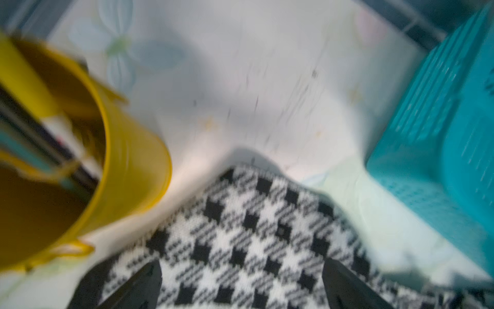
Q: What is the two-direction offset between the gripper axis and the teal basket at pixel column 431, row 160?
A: 15.1cm right / 2.9cm up
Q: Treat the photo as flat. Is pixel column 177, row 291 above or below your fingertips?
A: below
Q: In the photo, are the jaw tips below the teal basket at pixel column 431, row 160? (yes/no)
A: yes
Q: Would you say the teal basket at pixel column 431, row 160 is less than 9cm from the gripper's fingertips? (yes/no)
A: no
